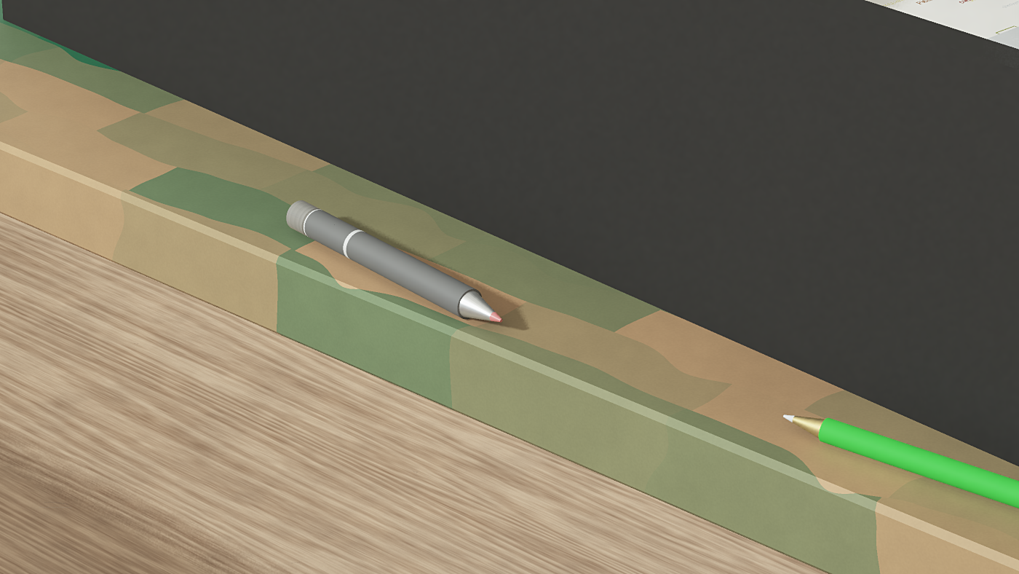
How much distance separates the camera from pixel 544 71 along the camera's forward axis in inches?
35.30

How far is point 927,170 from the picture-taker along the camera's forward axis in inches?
31.05

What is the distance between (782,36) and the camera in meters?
0.815

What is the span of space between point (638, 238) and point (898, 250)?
4.30 inches

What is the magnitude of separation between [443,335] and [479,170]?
0.082 m

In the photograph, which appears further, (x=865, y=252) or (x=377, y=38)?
(x=377, y=38)

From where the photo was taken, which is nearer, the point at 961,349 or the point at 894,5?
the point at 961,349

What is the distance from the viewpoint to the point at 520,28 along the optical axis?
35.40 inches

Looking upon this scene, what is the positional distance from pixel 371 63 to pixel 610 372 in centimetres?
17.5

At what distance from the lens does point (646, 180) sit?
876 mm

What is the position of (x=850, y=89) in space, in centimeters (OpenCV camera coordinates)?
(10.0, -5.8, 80.1)

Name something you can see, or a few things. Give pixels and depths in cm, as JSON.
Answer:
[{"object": "pen", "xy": [389, 262], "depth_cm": 90.0}]

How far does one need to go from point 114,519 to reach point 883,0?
1436mm

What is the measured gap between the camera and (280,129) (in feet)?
3.322

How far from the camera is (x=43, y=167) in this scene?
0.995 metres

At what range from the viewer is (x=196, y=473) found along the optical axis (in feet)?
8.158

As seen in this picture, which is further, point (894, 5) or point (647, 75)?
point (894, 5)

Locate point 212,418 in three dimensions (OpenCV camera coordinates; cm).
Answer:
(-28.2, 12.5, 258.3)
